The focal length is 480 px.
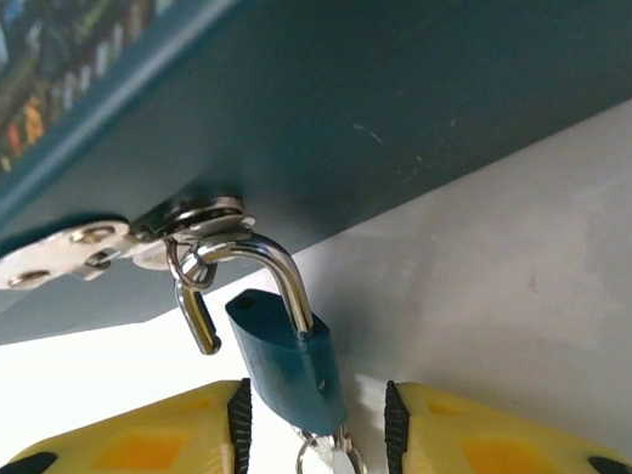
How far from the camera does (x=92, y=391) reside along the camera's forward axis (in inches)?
6.53

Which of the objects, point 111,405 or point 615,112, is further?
point 111,405

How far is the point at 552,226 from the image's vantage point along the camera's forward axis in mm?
85

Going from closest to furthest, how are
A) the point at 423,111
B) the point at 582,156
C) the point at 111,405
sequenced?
the point at 423,111, the point at 582,156, the point at 111,405

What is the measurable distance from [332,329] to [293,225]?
0.103 feet

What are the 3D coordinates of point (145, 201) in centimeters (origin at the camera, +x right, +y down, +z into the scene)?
(-2.1, -0.4, 5.8)

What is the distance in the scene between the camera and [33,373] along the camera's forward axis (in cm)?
19.1

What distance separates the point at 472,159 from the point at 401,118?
0.030 meters

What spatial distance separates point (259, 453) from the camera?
123 millimetres

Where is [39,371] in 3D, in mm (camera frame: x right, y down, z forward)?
(-110, 53, 188)

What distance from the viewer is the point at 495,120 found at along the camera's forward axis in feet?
0.232

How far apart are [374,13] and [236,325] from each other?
7.0 centimetres

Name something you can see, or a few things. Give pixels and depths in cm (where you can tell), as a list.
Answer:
- key (348, 473): 10.1 cm
- hasp (72, 248): 5.9 cm
- padlock (288, 361): 8.9 cm
- shackle (260, 259)

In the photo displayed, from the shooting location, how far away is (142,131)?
0.145 feet

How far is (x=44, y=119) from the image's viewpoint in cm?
4.4

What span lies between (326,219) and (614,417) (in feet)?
0.198

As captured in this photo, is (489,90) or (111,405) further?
(111,405)

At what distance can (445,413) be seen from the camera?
7.7 cm
